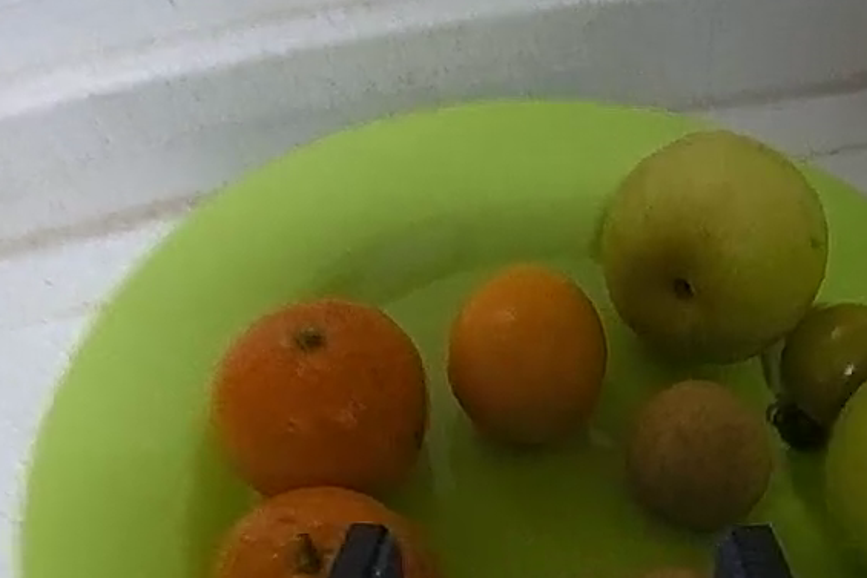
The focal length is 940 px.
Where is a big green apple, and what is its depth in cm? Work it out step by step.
Position in the image: (709, 243)
Endpoints: (631, 330), (794, 166)
Apparent size = √((794 - 631)² + (330 - 166)²) = 231 px
Physical size ≈ 4.9 cm
Depth = focal length · physical size / apparent size = 940 · 4.9 / 231 = 19.9 cm
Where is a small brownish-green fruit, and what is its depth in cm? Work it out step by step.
Position in the image: (702, 457)
Endpoints: (640, 408), (753, 507)
Apparent size = √((753 - 640)² + (507 - 408)²) = 150 px
Physical size ≈ 3.0 cm
Depth = focal length · physical size / apparent size = 940 · 3.0 / 150 = 18.8 cm
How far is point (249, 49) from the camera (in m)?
0.220
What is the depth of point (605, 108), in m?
0.249
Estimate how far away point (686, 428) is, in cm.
17.8
